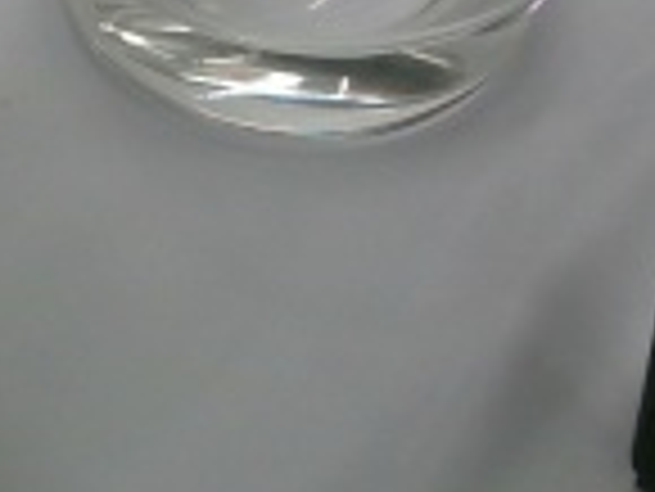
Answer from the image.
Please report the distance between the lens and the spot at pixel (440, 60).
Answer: 0.129 m
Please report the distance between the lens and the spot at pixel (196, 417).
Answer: 0.107 m
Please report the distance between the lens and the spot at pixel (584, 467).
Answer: 0.111 m
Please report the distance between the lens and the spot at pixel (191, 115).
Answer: 0.124 m
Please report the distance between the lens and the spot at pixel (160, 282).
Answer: 0.113 m
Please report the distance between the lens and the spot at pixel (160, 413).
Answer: 0.106 m
